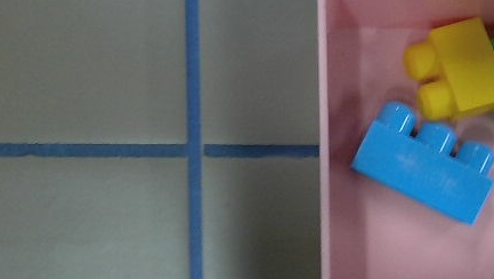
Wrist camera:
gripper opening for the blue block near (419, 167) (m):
0.057
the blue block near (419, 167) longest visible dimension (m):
0.093
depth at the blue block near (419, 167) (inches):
14.2
